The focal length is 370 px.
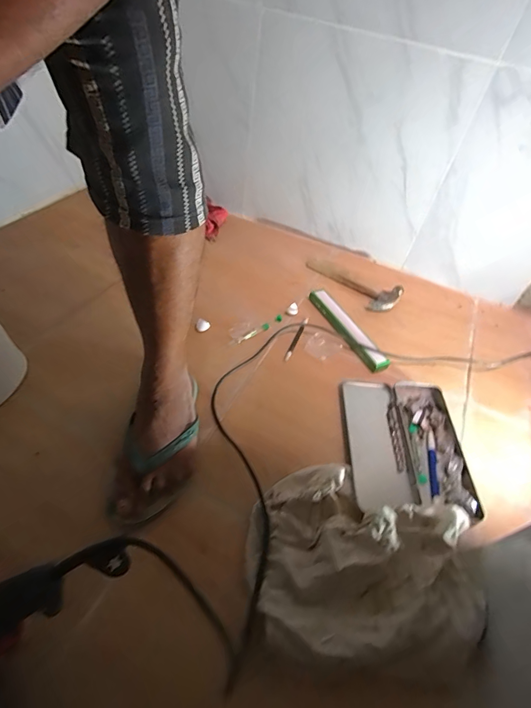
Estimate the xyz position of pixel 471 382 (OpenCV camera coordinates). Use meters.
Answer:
(0.433, 0.060, 0.787)

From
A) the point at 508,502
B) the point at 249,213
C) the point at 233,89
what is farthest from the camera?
the point at 249,213

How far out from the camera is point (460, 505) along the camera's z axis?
57.2cm

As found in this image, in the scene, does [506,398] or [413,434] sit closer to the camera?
[413,434]

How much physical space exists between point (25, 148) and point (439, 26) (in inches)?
39.17

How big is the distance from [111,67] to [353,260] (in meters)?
0.871

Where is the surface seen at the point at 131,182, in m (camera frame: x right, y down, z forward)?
(-0.130, -0.166, 0.364)

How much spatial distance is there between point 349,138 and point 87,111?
73.7 centimetres

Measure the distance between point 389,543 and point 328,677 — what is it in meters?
0.193

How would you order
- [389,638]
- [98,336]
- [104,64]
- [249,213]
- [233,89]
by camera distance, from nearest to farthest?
[104,64]
[389,638]
[98,336]
[233,89]
[249,213]

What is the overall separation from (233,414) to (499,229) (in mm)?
765

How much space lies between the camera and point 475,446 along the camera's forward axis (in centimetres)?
68.2

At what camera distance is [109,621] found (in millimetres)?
426

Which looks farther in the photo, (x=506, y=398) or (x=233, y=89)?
(x=233, y=89)

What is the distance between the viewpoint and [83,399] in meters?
0.653

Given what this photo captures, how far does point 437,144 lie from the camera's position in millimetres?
832

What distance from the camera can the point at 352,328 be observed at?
0.821 m

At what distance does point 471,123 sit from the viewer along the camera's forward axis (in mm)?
782

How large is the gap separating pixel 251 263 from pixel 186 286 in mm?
558

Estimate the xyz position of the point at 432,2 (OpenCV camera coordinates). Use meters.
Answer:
(0.313, -0.658, 0.702)

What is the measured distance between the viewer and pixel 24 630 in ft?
1.232

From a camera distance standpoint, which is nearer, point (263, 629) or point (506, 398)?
point (263, 629)

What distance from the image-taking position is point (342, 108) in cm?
85.9
